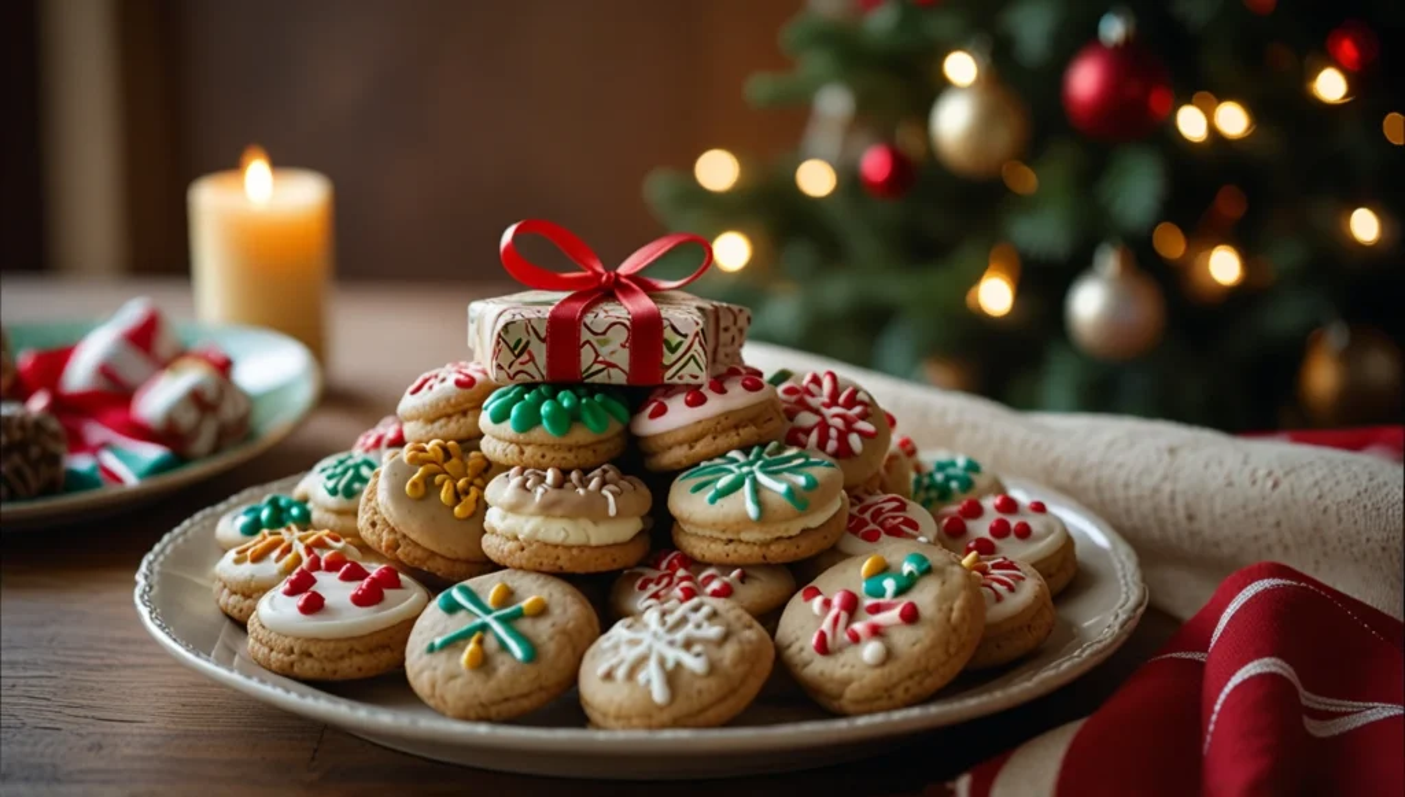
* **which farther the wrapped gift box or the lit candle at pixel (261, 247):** lit candle
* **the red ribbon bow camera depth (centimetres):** 66.1
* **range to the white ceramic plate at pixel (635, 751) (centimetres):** 54.6
